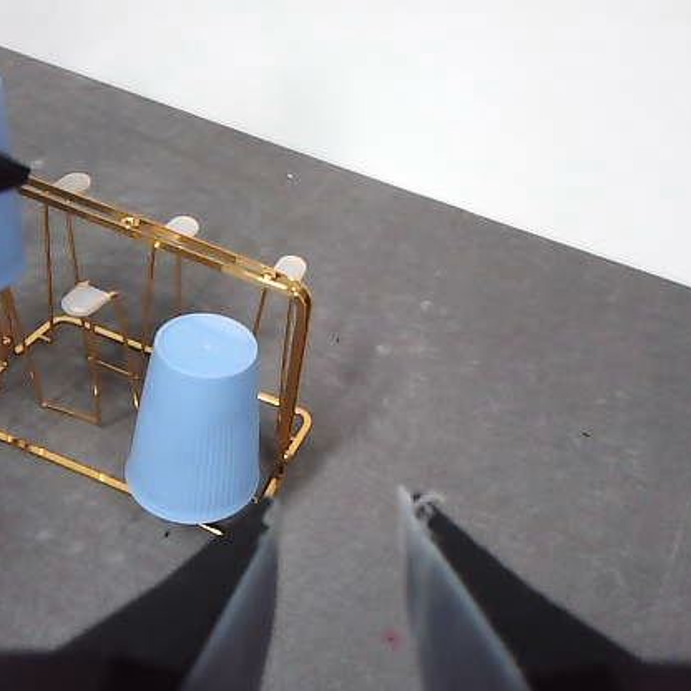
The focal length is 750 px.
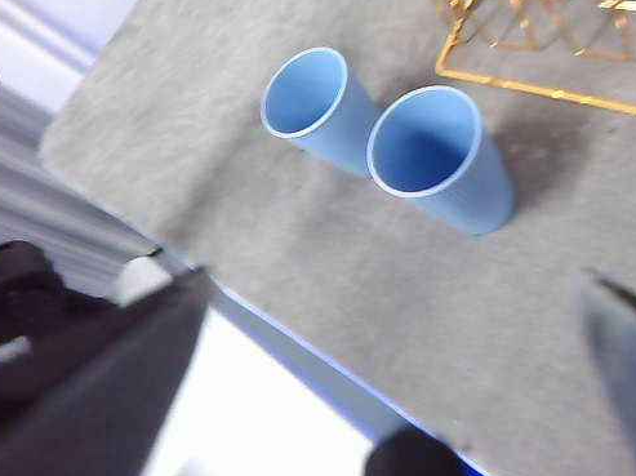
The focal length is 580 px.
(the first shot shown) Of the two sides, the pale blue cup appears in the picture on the left.
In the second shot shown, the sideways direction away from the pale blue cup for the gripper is left.
